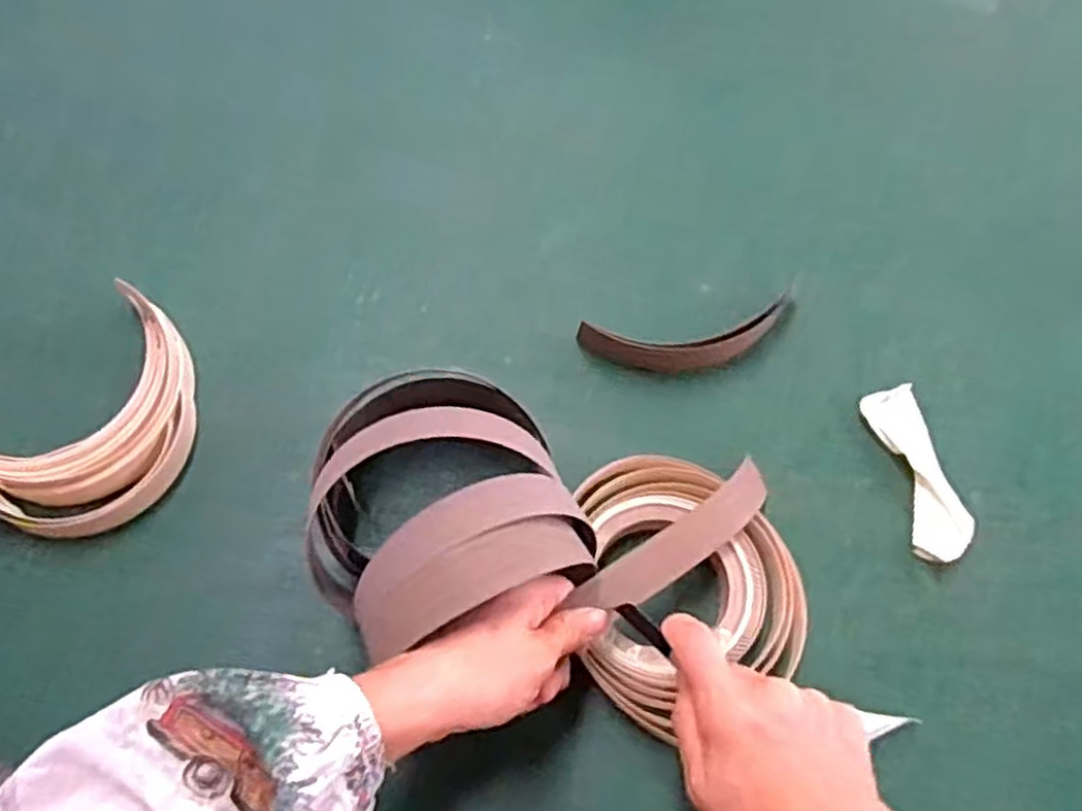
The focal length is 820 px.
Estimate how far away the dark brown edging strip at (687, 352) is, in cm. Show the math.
Edge pixels: (576, 342), (790, 313)
True span ~ 14.1 cm
Apparent span = sqrt((790 - 576)**2 + (342 - 313)**2) = 216 px
Distance from the camera = focal length * true span / apparent span = 820 * 14.1 / 216 = 53.5 cm
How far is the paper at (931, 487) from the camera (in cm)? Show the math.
Edge pixels: (888, 389), (953, 563)
True span ~ 11.2 cm
Apparent span = sqrt((953 - 888)**2 + (563 - 389)**2) = 186 px
Distance from the camera = focal length * true span / apparent span = 820 * 11.2 / 186 = 49.4 cm
